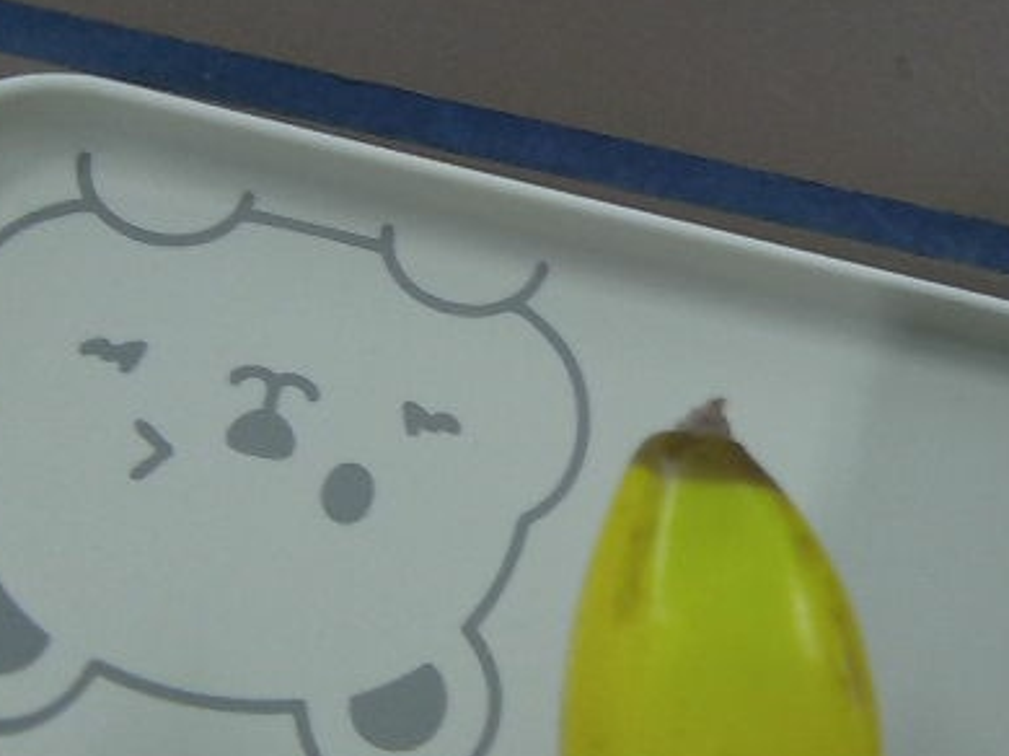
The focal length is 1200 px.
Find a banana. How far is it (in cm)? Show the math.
Pixel: (717, 710)
Endpoints: (573, 639), (860, 639)
Size in the image = 860 - 573 = 287 px
Real size: about 3.3 cm
Depth = focal length * real size / size in the image = 1200 * 3.3 / 287 = 13.8 cm
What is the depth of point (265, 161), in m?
0.21
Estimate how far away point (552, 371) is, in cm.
21.7
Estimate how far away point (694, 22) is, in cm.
23.3
